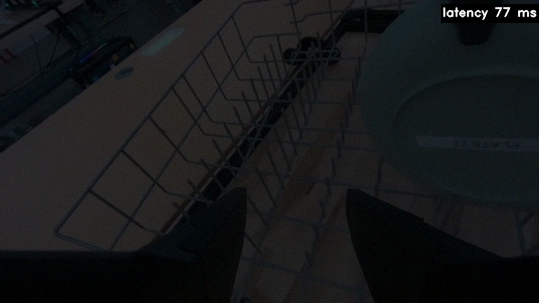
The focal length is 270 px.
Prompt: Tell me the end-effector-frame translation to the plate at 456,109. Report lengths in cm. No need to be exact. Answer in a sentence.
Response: Reaching the plate at 456,109 means the fingers travel 11 cm to the right, 2 cm up and 8 cm forward.

